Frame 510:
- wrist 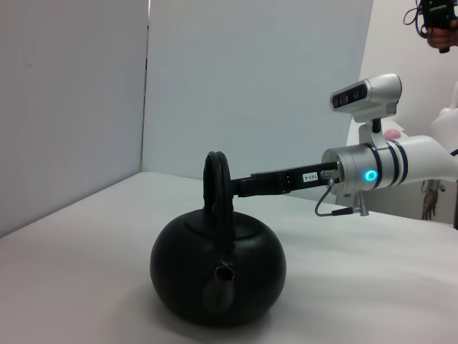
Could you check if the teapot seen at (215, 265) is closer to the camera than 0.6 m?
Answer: Yes
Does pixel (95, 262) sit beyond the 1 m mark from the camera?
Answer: No
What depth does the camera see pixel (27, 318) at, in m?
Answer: The camera is 0.392 m from pixel (27, 318).
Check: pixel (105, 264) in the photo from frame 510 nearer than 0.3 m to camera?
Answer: No
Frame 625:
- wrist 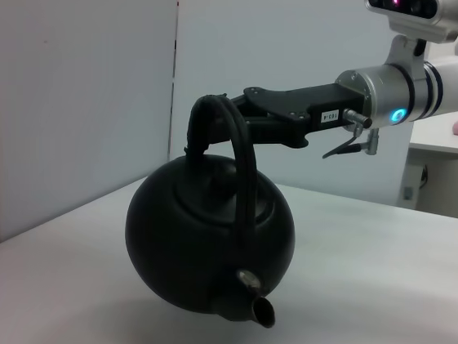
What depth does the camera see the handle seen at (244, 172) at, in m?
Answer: I'd estimate 0.294 m.
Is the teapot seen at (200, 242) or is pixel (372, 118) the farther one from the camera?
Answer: pixel (372, 118)
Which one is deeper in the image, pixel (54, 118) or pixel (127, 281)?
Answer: Pixel (54, 118), I'd say.
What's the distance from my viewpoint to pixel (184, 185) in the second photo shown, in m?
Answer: I'd estimate 0.336 m.
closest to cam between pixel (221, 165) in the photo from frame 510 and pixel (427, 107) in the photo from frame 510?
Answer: It's pixel (221, 165) in the photo from frame 510.
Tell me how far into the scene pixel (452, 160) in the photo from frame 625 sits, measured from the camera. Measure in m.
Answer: Looks like 1.710 m.
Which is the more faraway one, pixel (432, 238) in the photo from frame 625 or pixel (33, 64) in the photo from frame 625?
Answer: Farther: pixel (432, 238) in the photo from frame 625
